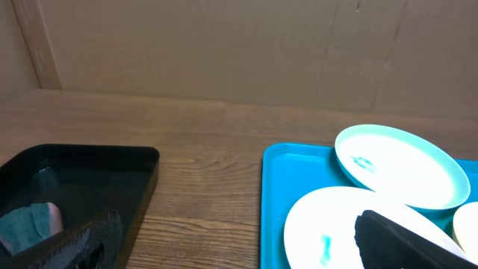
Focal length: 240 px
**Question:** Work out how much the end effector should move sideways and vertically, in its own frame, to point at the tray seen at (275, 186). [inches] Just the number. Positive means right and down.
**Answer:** 2.1, 5.9

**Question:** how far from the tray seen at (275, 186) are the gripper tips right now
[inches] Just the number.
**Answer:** 10.5

